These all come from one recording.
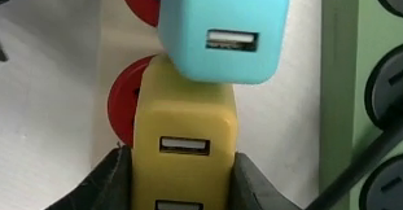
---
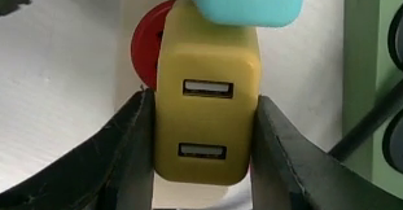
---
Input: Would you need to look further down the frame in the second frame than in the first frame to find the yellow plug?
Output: no
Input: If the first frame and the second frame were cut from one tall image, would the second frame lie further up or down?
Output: down
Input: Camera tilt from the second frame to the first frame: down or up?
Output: up
